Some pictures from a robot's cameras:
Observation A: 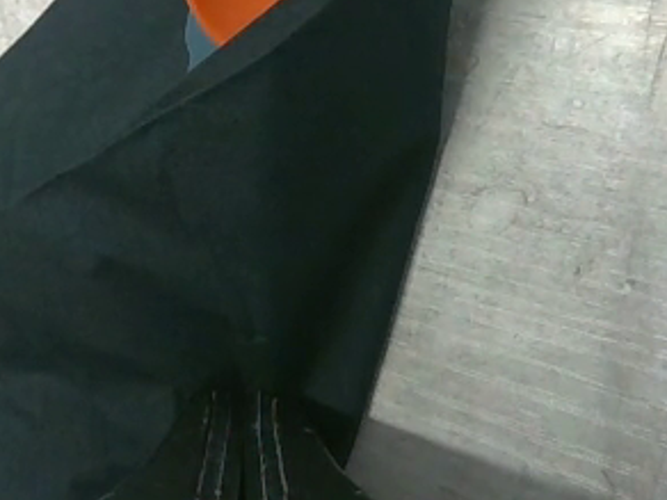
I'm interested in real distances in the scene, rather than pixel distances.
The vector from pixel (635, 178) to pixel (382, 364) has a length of 0.05 meters.
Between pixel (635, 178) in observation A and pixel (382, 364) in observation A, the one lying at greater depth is pixel (382, 364) in observation A.
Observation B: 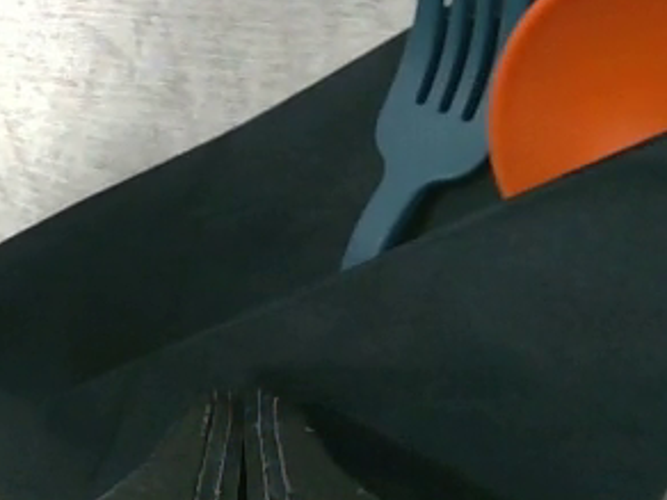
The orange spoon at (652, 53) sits 0.12 meters from the camera.
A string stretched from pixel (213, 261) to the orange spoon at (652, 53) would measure 0.08 meters.
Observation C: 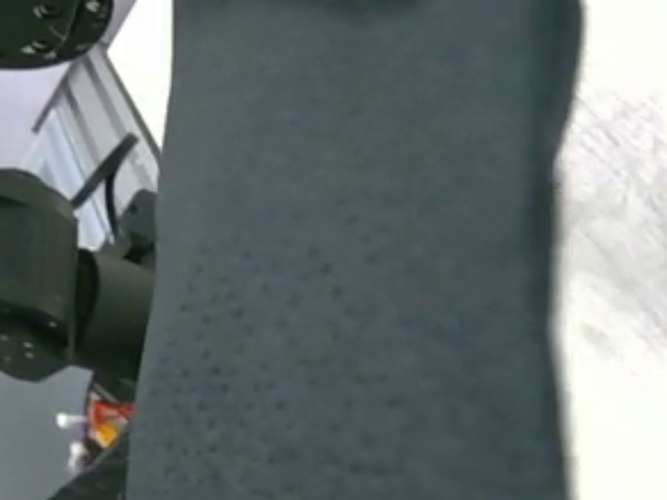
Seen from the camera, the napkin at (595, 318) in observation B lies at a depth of 0.12 meters.
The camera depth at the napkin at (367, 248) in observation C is 0.05 meters.
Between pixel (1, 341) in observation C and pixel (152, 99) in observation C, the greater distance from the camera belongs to pixel (152, 99) in observation C.
